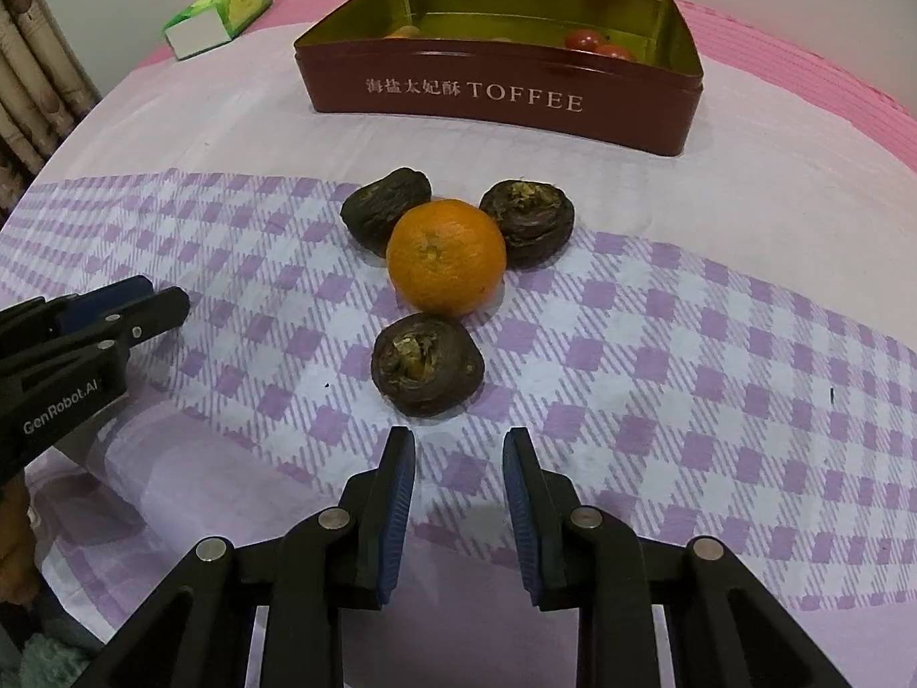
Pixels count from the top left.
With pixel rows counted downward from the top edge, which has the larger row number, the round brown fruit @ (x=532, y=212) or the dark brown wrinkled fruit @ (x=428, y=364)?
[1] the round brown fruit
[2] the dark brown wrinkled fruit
2
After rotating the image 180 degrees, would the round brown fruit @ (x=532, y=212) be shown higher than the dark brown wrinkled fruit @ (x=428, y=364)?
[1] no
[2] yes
1
